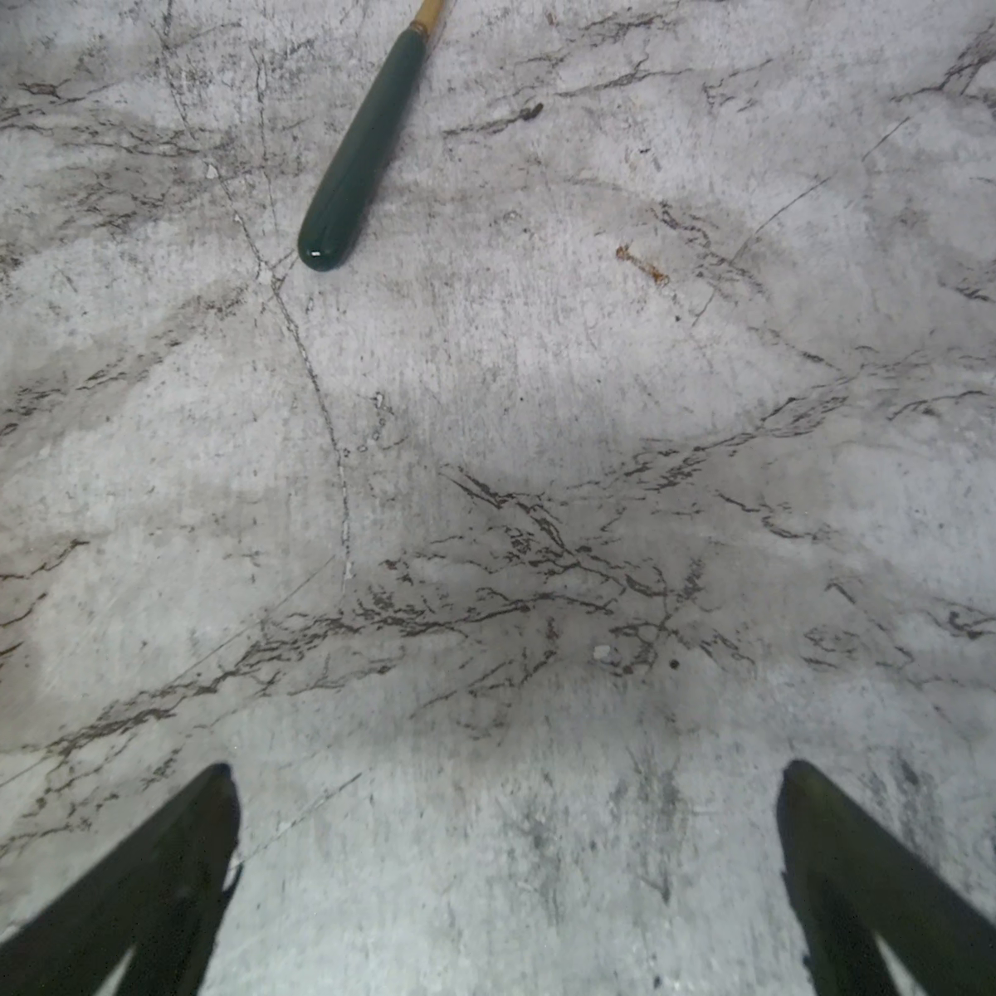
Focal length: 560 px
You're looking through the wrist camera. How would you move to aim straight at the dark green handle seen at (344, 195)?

left by 53 millimetres, up by 85 millimetres

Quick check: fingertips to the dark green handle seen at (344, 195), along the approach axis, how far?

130 millimetres

